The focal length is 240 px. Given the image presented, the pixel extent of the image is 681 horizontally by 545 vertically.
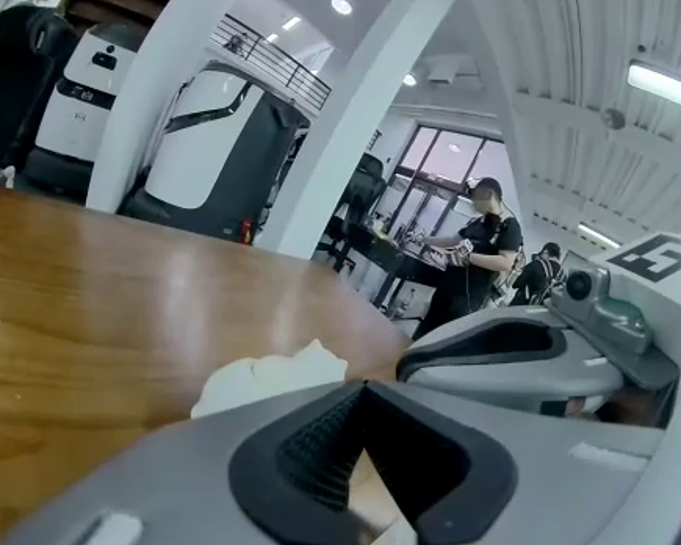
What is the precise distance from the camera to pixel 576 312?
100 mm

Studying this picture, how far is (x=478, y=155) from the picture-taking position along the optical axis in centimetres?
554.4

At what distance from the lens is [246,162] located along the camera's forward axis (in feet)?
3.99

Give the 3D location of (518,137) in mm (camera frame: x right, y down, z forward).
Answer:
(2109, -1638, 2137)

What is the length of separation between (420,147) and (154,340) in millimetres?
8105

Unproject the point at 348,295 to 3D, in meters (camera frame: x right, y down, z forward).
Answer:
(0.021, 0.061, 0.629)

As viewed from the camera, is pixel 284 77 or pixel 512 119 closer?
pixel 512 119

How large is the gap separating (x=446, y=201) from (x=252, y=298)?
21.677 ft

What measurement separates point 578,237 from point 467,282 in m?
5.16

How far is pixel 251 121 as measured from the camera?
111.5 centimetres

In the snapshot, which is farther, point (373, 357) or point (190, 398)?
point (373, 357)

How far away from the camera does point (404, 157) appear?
706.7 cm

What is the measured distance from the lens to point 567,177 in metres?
2.42

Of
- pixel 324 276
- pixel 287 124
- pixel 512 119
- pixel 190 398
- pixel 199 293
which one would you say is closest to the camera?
pixel 190 398

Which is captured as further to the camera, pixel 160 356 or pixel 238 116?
pixel 238 116

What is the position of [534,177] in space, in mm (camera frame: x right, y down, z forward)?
(3228, -1602, 3054)

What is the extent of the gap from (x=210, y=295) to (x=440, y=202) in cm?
669.7

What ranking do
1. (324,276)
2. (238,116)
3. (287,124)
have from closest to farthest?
(324,276)
(238,116)
(287,124)

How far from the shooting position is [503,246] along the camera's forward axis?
4.055ft

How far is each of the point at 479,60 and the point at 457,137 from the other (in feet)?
18.34

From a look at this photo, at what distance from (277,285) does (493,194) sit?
1524mm

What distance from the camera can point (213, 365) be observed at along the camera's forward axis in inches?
9.30

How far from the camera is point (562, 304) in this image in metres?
0.11
